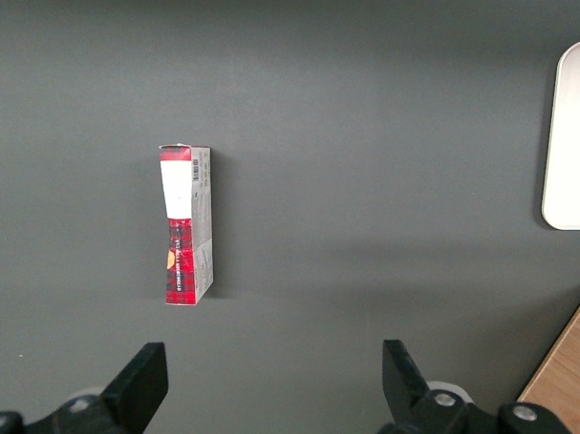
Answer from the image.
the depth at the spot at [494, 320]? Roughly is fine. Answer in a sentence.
The estimated depth of the spot at [494, 320] from the camera is 22 inches.
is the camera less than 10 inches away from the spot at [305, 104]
No
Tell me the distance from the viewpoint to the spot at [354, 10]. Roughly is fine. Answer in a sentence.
The spot at [354, 10] lies at roughly 19 inches from the camera.
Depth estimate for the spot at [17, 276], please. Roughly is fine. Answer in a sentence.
The depth at the spot at [17, 276] is 22 inches.
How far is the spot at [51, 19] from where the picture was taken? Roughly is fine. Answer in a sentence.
Relative to the camera, the spot at [51, 19] sits at a depth of 20 inches.
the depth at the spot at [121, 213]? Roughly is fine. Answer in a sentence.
From the lens, the spot at [121, 213] is about 22 inches away.
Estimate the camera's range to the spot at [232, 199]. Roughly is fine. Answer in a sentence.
The distance between the lens and the spot at [232, 199] is 21 inches.
